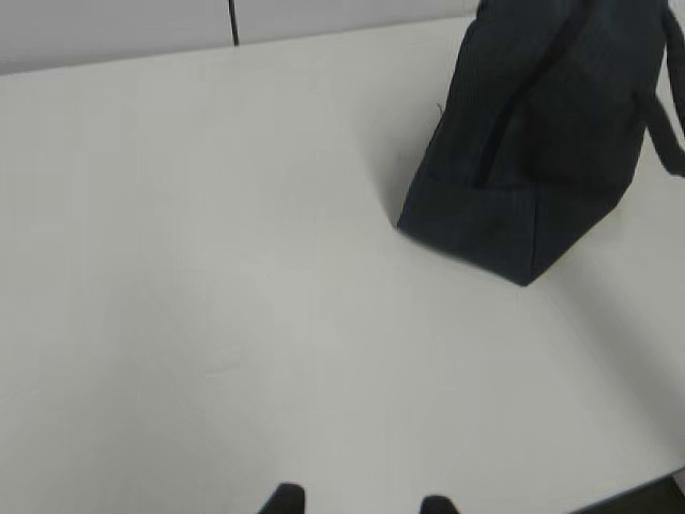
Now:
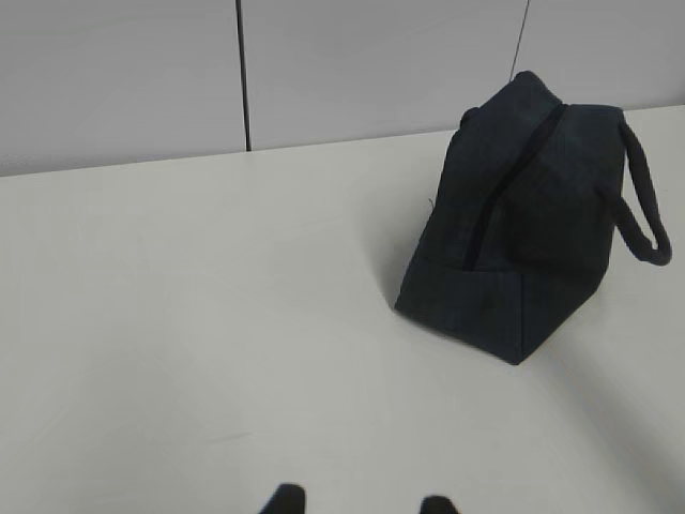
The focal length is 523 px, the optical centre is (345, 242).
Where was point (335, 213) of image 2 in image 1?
[333, 119]
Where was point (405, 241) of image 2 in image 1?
[410, 150]
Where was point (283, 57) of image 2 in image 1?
out of view
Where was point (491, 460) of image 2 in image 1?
[493, 384]
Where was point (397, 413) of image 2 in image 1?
[397, 337]
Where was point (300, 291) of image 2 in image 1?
[295, 208]
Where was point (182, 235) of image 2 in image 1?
[166, 145]
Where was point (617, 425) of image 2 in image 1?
[626, 347]
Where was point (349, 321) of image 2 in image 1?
[348, 241]
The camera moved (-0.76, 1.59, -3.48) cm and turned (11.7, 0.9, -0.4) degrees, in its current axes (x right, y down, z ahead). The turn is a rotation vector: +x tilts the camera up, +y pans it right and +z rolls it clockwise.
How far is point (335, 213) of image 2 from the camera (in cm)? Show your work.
Same point in image 1: (333, 119)
Lens distortion: small
Corrected for the turn = (333, 119) rotated by (-11.7, -0.9, 0.4) degrees = (326, 228)
Disparity in y = 228 - 213 = 15 px
Pixels from centre = 228 - 242 = -14 px
Depth = (focal length * move down - pixels from centre * move ahead) / disparity = (523 * 1.59 - (-14) * (-3.48)) / 15 = (831.57 - 48.72) / 15 = 782.85 / 15 = 52.2 cm
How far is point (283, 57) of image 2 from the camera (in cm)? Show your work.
Same point in image 1: out of view, so can't triangulate
Depth by eye: about 52.4 cm
